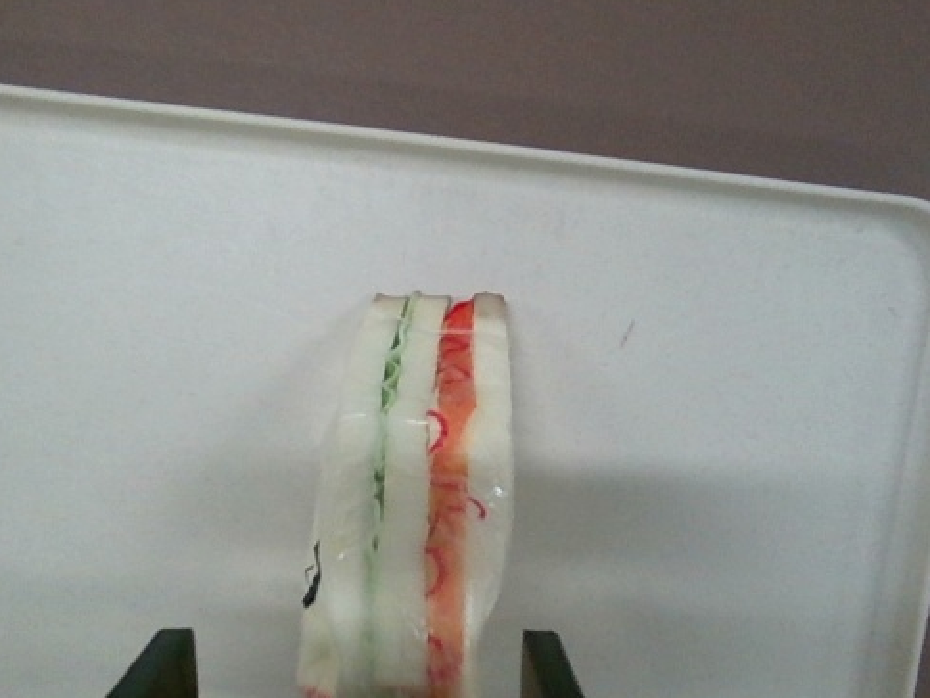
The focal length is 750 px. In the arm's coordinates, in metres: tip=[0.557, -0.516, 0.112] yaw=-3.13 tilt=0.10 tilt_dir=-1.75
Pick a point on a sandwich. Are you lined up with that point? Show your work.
Sandwich: pixel (407, 532)
Where the gripper would land: (364, 640)
Error right in the picture: about 0.010 m
Error up in the picture: about 0.024 m
Picture right, in the arm's axes = (cos(yaw), sin(yaw)) = (cos(-3.13), sin(-3.13)) = (-1.000, -0.012)
Picture up, in the arm's axes = (-sin(yaw), cos(yaw)) = (0.012, -1.000)
Move = error right * picture right + error up * picture up = 0.010 * (-1.000, -0.012) + 0.024 * (0.012, -1.000) = (-0.010, -0.024) m
Target = tip + move = (0.557, -0.516) + (-0.010, -0.024) = (0.547, -0.540) m
Length of the move = sqrt((-0.010)^2 + (-0.024)^2) = 0.026 m
Lined up (within 0.02 m)? 0.026 >= 0.02, so no
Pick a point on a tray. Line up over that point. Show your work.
Tray: pixel (50, 351)
Where the gripper would land: (364, 640)
Error right in the picture: about -0.110 m
Error up in the picture: about 0.070 m
Picture right, in the arm's axes = (cos(yaw), sin(yaw)) = (cos(-3.13), sin(-3.13)) = (-1.000, -0.012)
Picture up, in the arm's axes = (-sin(yaw), cos(yaw)) = (0.012, -1.000)
Move = error right * picture right + error up * picture up = -0.110 * (-1.000, -0.012) + 0.070 * (0.012, -1.000) = (0.111, -0.069) m
Target = tip + move = (0.557, -0.516) + (0.111, -0.069) = (0.668, -0.585) m
Length of the move = sqrt(0.111^2 + (-0.069)^2) = 0.131 m
Lined up before the move (within 0.02 m)? 0.131 >= 0.02, so no
